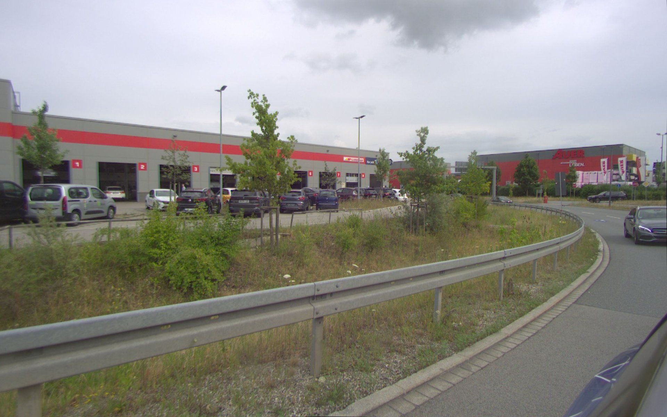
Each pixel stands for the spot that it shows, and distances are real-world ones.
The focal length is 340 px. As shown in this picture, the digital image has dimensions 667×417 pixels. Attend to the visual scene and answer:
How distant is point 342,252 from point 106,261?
28.8 feet

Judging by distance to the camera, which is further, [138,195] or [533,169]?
[533,169]

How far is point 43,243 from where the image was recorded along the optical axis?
9069 millimetres

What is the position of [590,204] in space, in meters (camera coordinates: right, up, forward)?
(32.08, 0.03, 42.29)

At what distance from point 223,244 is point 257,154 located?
3.71m

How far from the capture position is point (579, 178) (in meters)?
67.1

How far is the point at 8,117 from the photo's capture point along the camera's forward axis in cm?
2587

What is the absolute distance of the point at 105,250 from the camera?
10642 millimetres

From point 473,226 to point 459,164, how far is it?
46059 millimetres

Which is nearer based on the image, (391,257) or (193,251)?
(193,251)

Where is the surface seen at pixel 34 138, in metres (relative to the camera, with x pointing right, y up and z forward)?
(-14.47, 3.10, 16.93)

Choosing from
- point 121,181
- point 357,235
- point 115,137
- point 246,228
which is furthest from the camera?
point 121,181

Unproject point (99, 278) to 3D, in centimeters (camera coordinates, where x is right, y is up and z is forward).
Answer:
(-666, -205, 998)

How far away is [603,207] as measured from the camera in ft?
120

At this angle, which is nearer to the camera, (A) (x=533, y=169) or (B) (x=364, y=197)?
(B) (x=364, y=197)

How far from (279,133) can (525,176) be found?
80.1 m

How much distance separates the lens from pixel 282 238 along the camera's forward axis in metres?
14.8

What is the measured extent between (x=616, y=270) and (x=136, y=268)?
1302 cm

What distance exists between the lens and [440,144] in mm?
19248

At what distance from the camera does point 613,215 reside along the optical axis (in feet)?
92.3

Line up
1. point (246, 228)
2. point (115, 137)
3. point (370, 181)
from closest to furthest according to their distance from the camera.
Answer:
point (246, 228) → point (115, 137) → point (370, 181)

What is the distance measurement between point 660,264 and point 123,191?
123ft

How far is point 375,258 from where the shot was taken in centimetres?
1579
